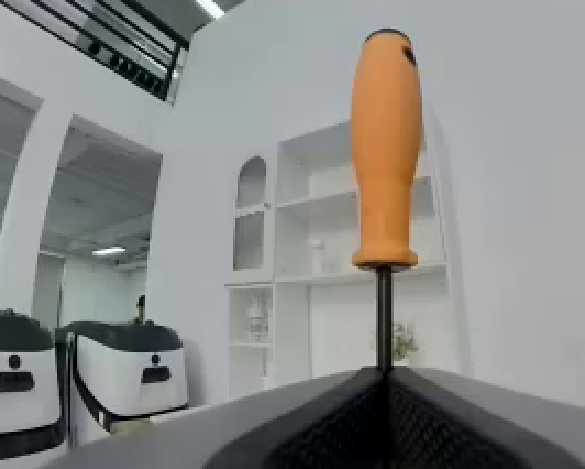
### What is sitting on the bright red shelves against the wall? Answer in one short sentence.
The shelves against the wall are white, not red, and they hold a few small decorative items.

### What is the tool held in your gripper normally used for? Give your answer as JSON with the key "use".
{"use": "turning screws to tighten or loosen them"}

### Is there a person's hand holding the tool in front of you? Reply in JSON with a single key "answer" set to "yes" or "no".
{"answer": "no"}

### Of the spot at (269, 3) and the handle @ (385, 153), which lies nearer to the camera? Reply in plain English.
The handle @ (385, 153), by the look of it.

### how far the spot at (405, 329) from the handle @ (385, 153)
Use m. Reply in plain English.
Looks like 1.08 m.

